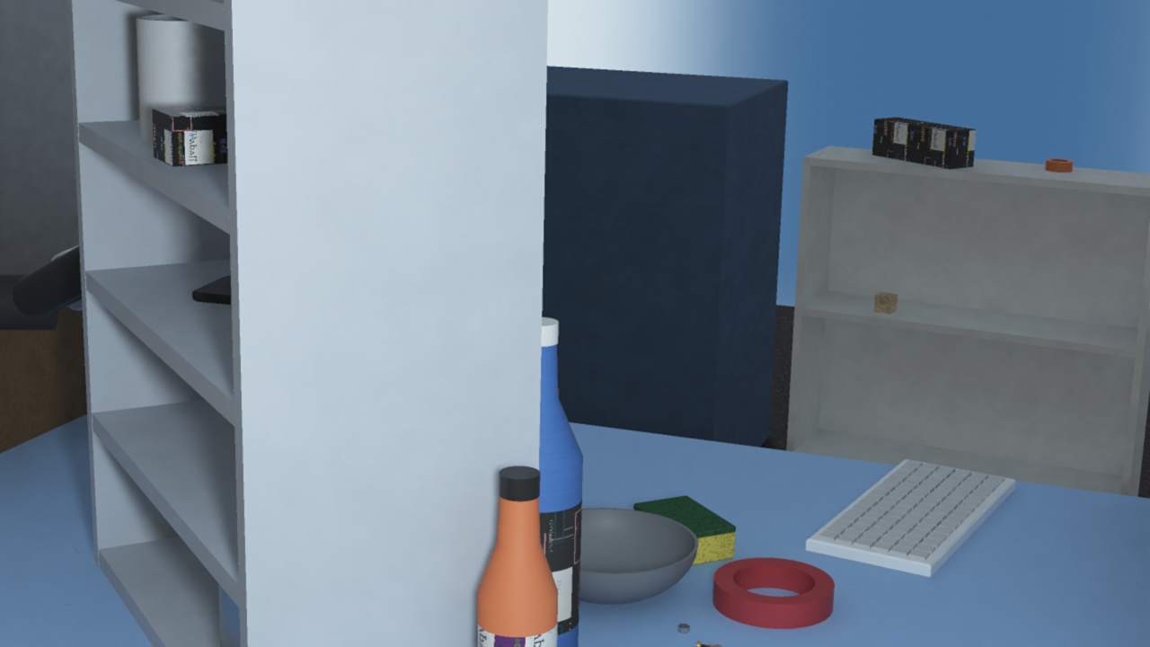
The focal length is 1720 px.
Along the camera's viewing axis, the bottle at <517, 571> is 1.25 m out.
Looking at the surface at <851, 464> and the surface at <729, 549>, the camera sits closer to the surface at <729, 549>.
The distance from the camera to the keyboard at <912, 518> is 1.79 m.
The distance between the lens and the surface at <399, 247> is 1.21 m.
